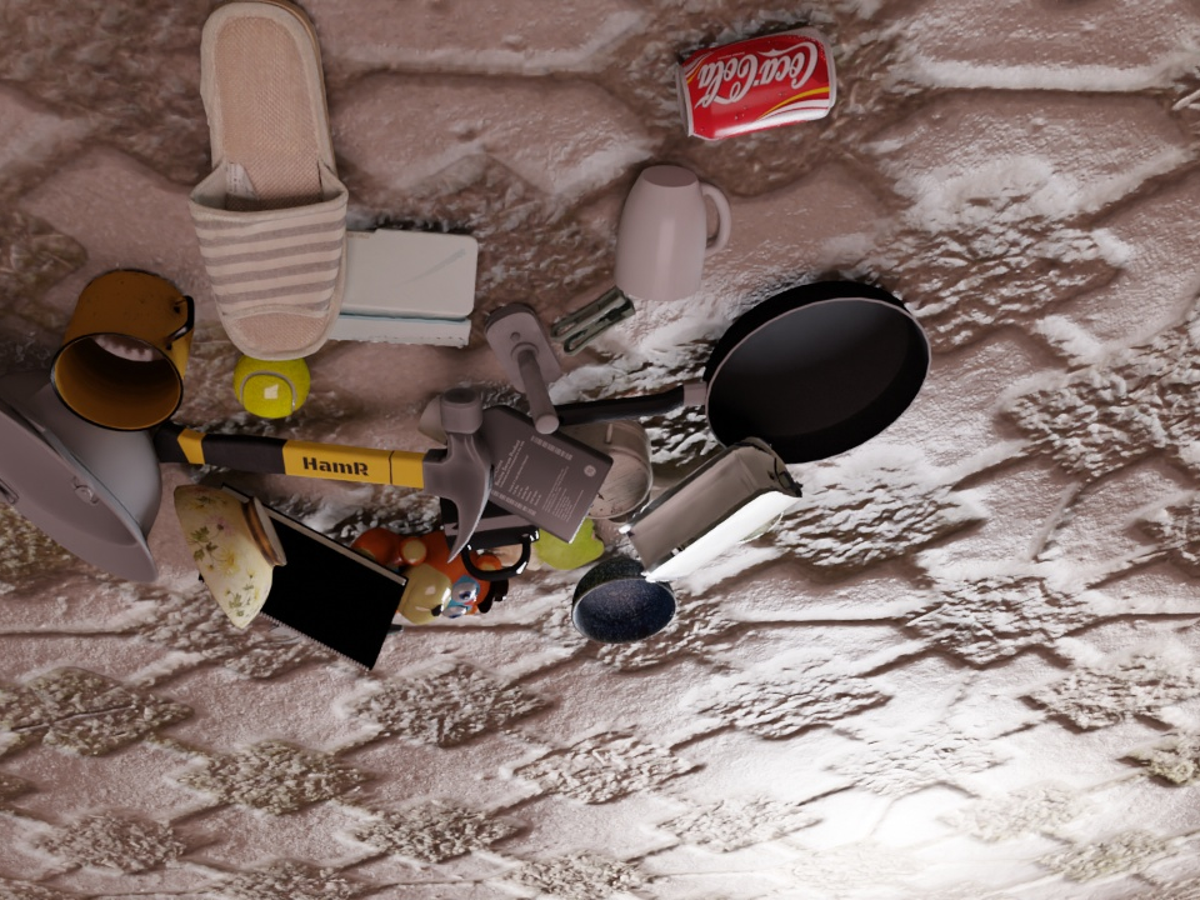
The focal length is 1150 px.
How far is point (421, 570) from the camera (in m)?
1.132
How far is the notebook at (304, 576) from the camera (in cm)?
115.9
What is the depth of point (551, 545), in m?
1.163
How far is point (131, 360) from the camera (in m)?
0.885
